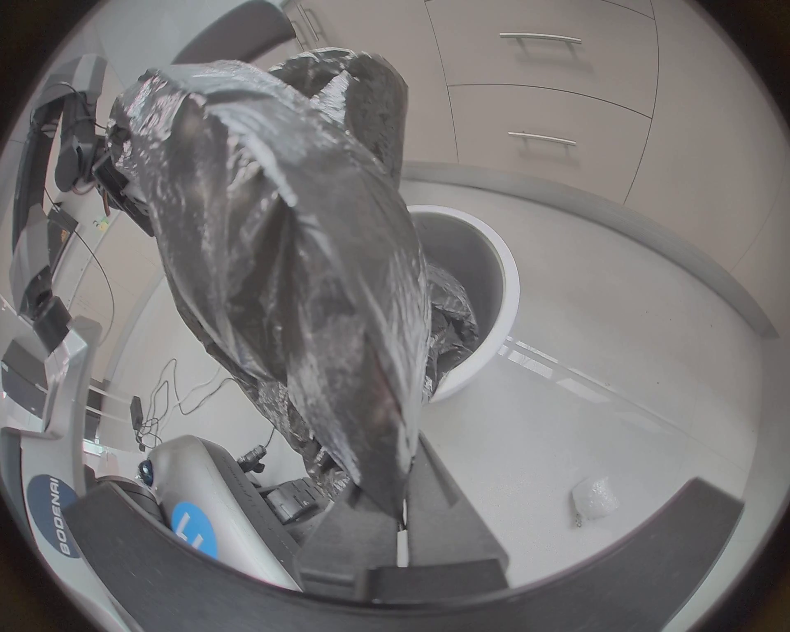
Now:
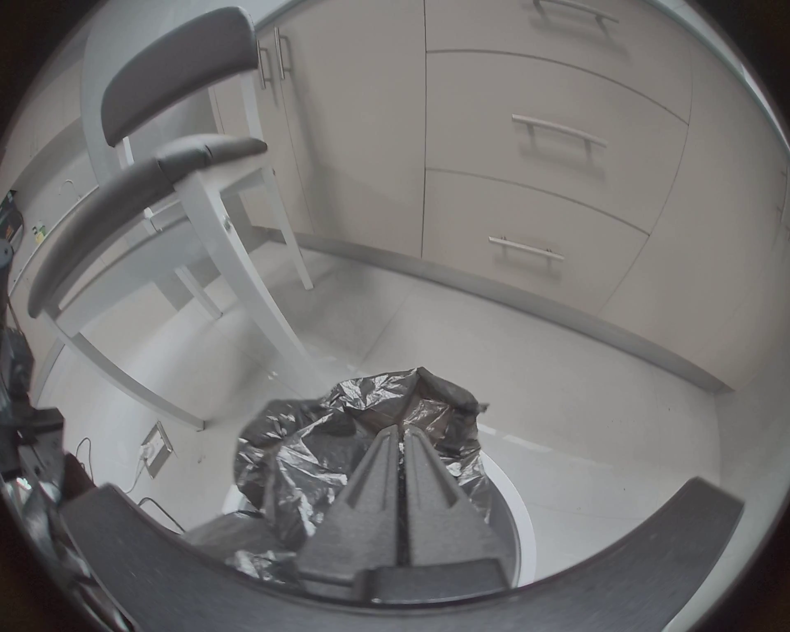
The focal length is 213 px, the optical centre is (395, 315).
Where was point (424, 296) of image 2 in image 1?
[465, 198]
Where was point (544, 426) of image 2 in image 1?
[572, 298]
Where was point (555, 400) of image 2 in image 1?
[585, 280]
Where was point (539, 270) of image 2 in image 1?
[559, 158]
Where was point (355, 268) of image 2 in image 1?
[404, 185]
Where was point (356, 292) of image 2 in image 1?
[406, 201]
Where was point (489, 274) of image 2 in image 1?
[517, 168]
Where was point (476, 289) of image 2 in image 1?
[512, 190]
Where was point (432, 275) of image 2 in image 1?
[472, 182]
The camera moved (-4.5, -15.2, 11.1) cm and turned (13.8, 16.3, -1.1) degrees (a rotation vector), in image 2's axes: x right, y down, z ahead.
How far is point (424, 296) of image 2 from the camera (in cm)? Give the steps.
Match in image 1: (465, 198)
Lens distortion: too large to triangulate
Depth by eye ≈ 60.5 cm
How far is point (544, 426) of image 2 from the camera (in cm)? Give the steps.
Match in image 1: (572, 298)
Lens distortion: too large to triangulate
Depth by eye ≈ 34.3 cm
